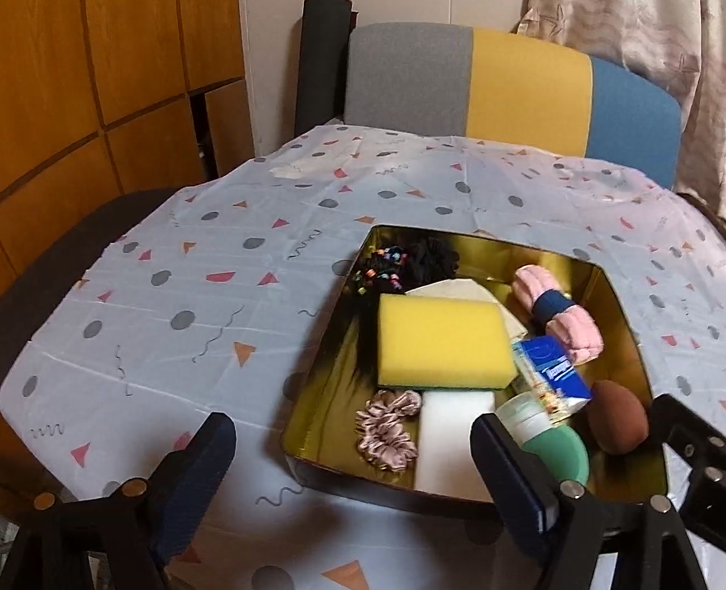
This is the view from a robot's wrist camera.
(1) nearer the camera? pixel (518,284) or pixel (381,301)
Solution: pixel (381,301)
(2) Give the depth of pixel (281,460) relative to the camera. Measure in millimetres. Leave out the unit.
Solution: 231
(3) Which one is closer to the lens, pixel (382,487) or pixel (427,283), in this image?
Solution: pixel (382,487)
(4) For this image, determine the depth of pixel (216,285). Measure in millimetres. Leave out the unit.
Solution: 388
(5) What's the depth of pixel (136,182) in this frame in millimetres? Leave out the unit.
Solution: 804
